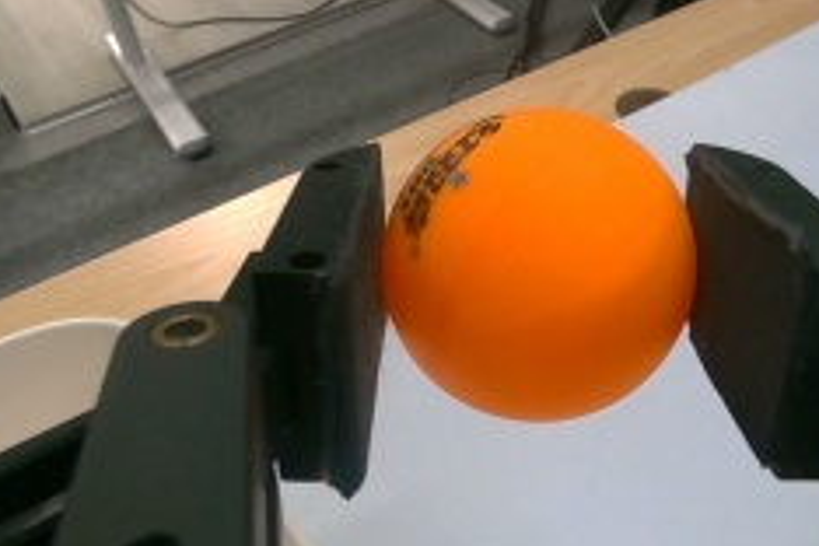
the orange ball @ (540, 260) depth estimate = 9.9 centimetres
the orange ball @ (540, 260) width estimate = 4.4 centimetres
